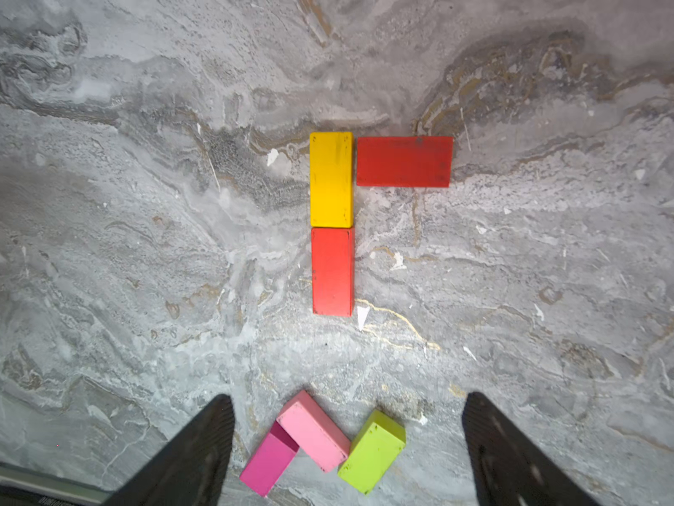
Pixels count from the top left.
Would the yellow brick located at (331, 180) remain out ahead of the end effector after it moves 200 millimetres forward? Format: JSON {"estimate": false}
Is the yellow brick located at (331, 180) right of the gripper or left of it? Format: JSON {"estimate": "left"}
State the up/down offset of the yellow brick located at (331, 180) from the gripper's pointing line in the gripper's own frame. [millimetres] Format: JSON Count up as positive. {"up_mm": 41}
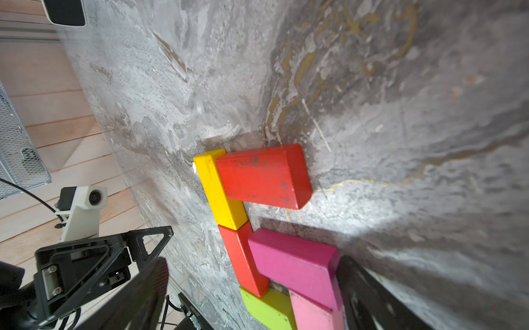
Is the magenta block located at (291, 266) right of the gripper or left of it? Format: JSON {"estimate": "right"}
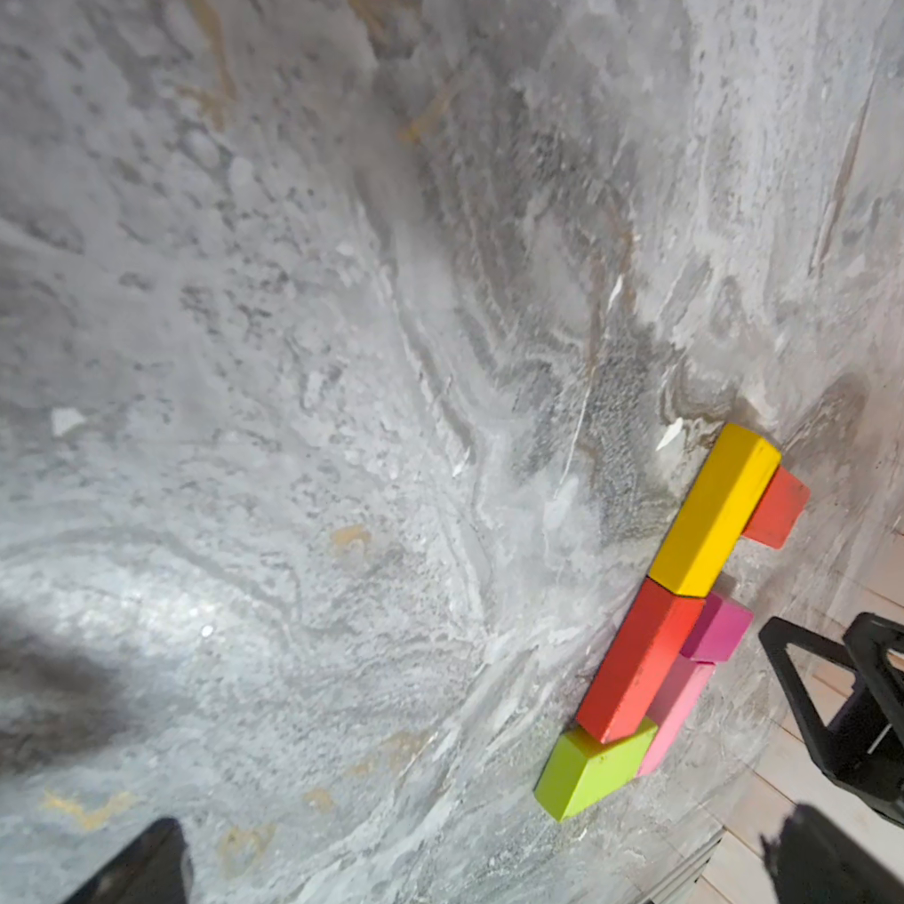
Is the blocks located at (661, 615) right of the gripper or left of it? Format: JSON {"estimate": "right"}
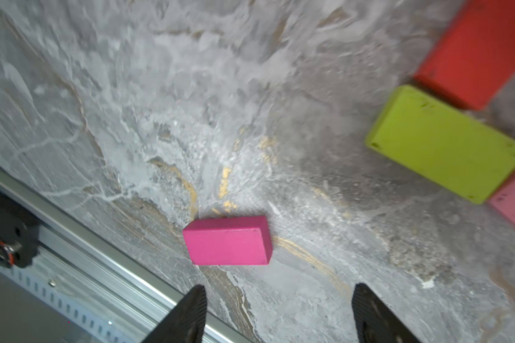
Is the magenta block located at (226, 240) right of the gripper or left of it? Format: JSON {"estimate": "left"}
